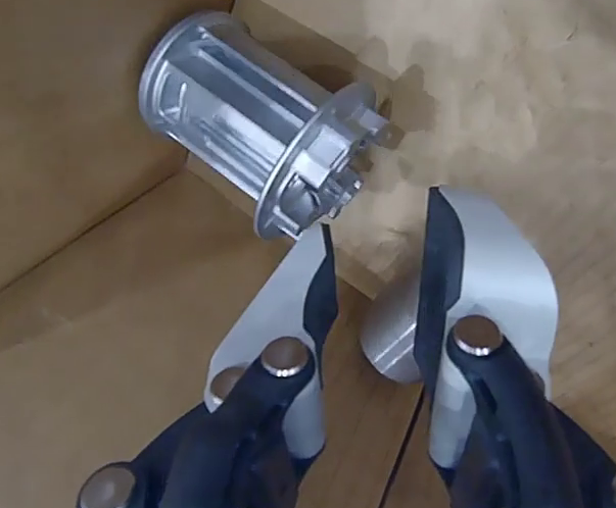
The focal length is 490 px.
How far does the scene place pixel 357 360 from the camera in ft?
0.685

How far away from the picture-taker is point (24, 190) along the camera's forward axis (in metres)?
0.150

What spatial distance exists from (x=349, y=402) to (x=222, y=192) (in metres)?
0.106

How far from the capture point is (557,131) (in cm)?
14.3

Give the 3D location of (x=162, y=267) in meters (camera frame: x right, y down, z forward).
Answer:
(-0.055, 0.007, 0.202)

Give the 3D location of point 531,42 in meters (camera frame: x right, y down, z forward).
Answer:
(0.064, -0.061, 0.132)

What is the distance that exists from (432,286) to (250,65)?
3.34 inches

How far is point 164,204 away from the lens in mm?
218

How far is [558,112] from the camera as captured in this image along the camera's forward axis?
140mm

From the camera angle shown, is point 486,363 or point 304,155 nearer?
point 486,363

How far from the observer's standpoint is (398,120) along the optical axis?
0.550 feet

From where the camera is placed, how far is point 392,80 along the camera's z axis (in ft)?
0.524

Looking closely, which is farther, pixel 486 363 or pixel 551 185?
pixel 551 185

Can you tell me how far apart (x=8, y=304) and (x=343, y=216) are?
11.5 centimetres

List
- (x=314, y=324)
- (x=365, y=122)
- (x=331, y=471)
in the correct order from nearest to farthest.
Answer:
(x=314, y=324)
(x=365, y=122)
(x=331, y=471)

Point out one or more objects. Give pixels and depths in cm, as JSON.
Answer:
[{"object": "small silver metal stub", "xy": [388, 349], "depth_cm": 18.8}, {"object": "flange", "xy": [245, 127], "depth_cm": 14.4}]

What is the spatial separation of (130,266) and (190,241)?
0.025 m

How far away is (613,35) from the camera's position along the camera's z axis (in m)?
0.120
